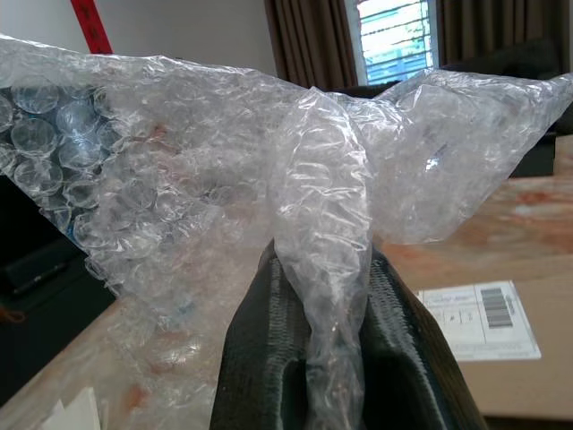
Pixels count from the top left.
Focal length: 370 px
In camera coordinates, the spot at column 56, row 407 has a depth of 34.8 centimetres.
Along the camera's viewing axis, the spot at column 504, row 279 is 33.2 centimetres out.
Looking through the camera, the spot at column 226, row 243 is about 12.0 centimetres away.
